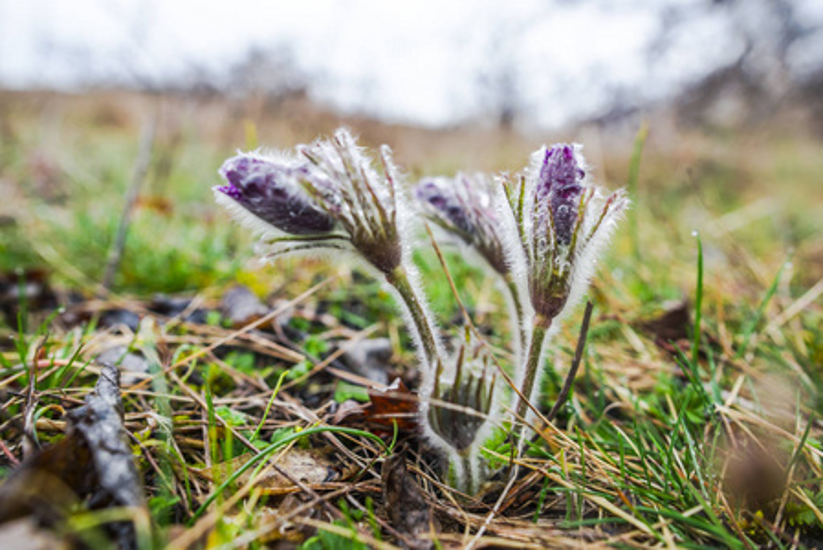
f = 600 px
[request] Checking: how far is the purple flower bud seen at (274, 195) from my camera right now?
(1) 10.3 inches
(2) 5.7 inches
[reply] (2)
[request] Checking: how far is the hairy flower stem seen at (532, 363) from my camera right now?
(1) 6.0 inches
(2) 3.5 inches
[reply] (1)
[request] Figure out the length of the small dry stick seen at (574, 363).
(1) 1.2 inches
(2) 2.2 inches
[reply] (1)
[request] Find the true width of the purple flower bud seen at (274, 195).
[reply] 0.6 inches
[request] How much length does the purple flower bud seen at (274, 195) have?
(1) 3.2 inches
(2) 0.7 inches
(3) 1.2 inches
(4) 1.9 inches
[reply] (3)
